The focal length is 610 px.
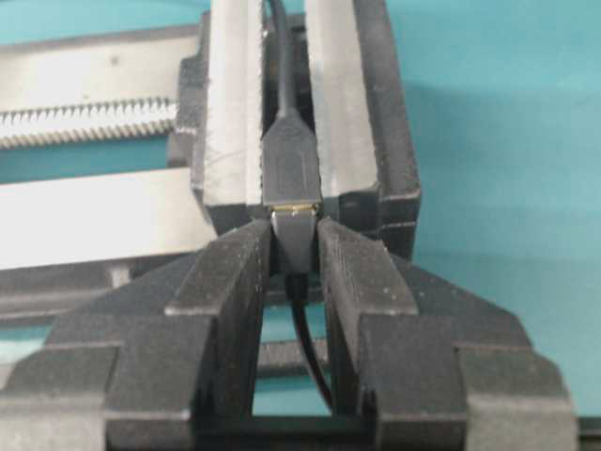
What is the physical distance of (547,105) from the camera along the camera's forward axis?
0.909ft

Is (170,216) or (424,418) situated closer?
(424,418)

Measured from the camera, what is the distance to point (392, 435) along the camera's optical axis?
69 mm

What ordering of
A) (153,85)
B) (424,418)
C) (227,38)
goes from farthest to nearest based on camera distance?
1. (153,85)
2. (227,38)
3. (424,418)

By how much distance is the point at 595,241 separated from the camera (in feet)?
0.783

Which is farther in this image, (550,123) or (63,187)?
(550,123)

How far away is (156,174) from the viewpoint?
0.708 ft

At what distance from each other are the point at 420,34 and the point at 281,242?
0.617ft

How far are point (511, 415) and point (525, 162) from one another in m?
0.211

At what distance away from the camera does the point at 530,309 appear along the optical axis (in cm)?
22.0

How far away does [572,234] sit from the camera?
0.240 meters

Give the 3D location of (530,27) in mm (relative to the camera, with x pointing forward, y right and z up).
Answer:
(306, 117, 104)

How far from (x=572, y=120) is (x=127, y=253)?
0.201 meters

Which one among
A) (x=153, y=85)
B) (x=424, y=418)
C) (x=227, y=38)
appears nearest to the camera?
(x=424, y=418)

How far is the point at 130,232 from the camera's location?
0.203m

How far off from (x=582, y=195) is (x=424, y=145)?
6.8 centimetres

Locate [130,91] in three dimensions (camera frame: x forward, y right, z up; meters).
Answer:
(0.251, -0.068, 0.059)

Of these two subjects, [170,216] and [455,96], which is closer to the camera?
[170,216]

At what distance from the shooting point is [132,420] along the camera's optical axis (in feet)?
0.221

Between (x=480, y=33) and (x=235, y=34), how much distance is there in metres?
0.160

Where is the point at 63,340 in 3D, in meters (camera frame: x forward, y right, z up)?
(0.079, -0.030, -0.014)

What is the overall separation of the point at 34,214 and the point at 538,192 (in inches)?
7.66

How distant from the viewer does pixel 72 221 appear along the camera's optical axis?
0.676ft
